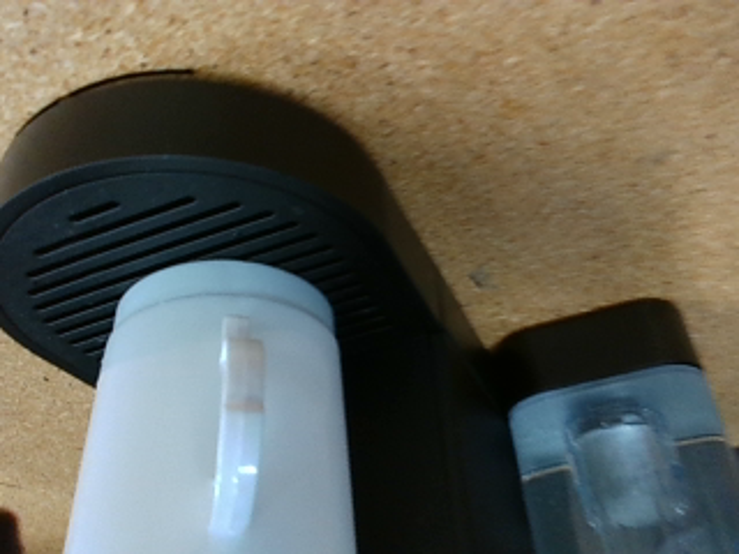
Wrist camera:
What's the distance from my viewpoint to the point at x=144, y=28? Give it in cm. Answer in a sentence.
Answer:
The depth at the point at x=144, y=28 is 16.6 centimetres.
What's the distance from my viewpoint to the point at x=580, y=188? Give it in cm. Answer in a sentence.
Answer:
The depth at the point at x=580, y=188 is 22.5 centimetres.
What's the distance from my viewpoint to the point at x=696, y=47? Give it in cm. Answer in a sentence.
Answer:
The depth at the point at x=696, y=47 is 18.3 centimetres.
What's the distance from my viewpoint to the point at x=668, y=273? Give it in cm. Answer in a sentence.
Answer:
The depth at the point at x=668, y=273 is 26.9 centimetres.
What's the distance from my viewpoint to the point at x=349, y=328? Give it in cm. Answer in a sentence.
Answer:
The depth at the point at x=349, y=328 is 22.5 centimetres.
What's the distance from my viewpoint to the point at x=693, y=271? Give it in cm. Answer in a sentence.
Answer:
The depth at the point at x=693, y=271 is 26.9 centimetres.
